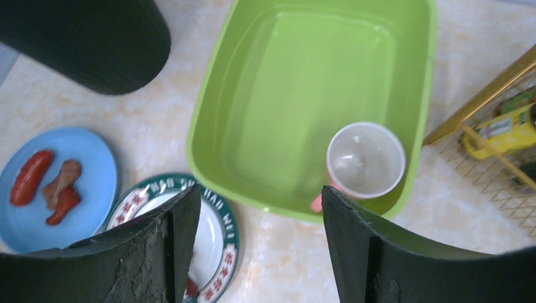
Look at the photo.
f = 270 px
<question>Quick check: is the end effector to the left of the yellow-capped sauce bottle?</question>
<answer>yep</answer>
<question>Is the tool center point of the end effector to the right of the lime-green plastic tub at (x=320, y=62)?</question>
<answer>nope</answer>
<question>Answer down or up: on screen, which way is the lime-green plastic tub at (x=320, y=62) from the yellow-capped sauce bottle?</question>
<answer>up</answer>
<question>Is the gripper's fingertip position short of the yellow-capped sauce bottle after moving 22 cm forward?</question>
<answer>nope</answer>
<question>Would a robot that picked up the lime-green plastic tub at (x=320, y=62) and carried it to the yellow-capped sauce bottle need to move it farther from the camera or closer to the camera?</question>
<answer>closer</answer>
